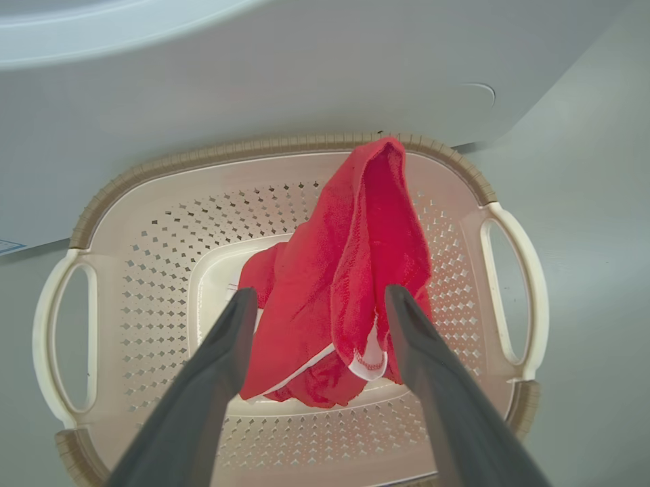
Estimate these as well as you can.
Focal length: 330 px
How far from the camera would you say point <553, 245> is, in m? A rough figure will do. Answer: It's about 0.42 m away.
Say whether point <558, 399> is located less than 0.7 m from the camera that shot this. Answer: Yes.
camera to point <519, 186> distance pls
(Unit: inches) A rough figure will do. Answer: It's 17 in away.
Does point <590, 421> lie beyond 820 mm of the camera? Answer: No.
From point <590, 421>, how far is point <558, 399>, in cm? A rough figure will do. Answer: About 5 cm.
